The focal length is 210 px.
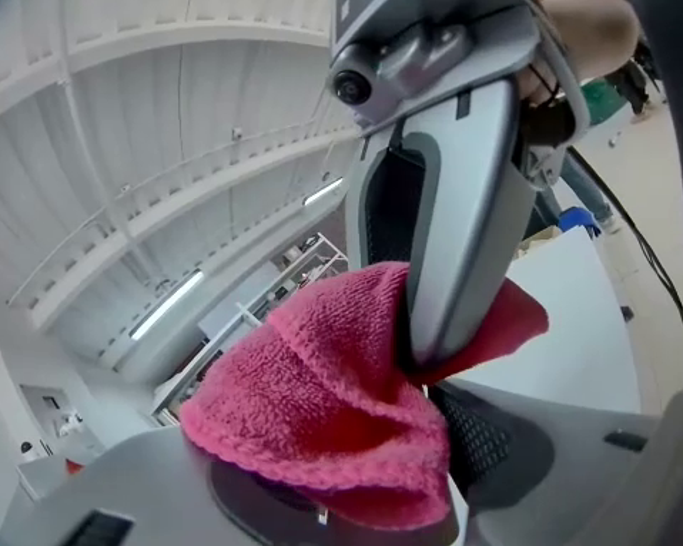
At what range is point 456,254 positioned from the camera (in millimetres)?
66

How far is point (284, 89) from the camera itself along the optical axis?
1929 mm

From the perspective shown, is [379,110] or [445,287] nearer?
[445,287]

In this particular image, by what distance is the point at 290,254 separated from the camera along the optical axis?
363.3cm

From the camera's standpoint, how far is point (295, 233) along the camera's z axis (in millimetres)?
4561

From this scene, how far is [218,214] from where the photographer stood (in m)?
2.767

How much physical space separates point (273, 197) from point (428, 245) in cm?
399.8

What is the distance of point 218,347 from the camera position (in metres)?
2.912

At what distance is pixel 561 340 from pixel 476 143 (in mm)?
410

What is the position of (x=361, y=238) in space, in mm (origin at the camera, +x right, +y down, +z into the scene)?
(11, -20, 122)

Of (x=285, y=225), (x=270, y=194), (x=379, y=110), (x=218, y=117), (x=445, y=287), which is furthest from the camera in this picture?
(x=285, y=225)

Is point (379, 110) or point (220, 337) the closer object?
point (379, 110)

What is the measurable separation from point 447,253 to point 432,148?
0.162ft

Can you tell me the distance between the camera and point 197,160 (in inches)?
73.25

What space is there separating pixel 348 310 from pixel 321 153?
13.960ft

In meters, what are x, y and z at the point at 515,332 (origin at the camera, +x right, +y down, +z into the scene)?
(0.085, 0.030, 0.083)

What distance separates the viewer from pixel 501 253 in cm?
6.6

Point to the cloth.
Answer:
(320, 398)
